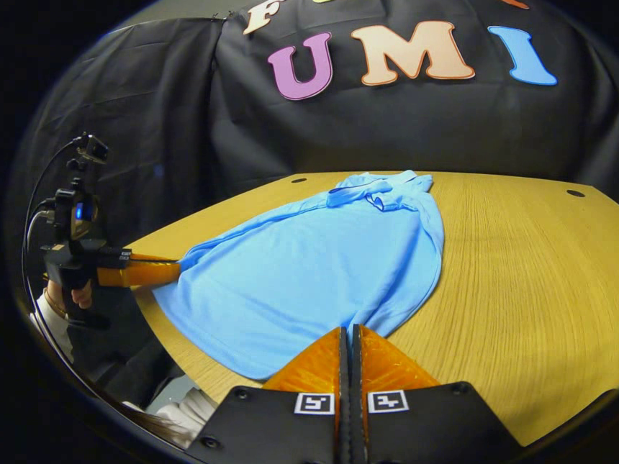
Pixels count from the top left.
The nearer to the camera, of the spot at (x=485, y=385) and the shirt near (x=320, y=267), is the spot at (x=485, y=385).
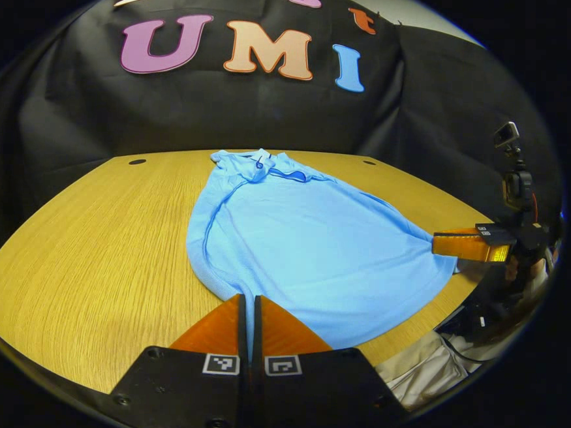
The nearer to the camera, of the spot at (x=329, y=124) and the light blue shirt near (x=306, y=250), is the light blue shirt near (x=306, y=250).
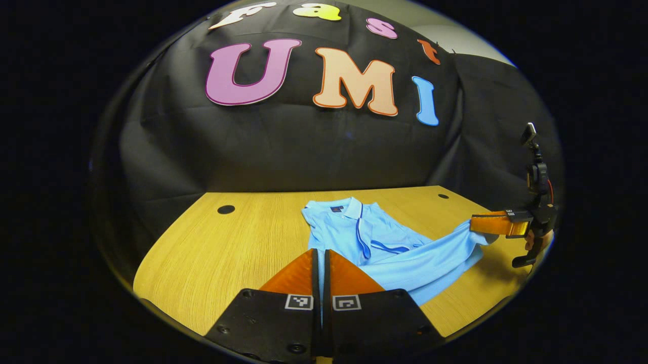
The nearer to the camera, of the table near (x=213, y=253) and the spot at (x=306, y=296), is the spot at (x=306, y=296).
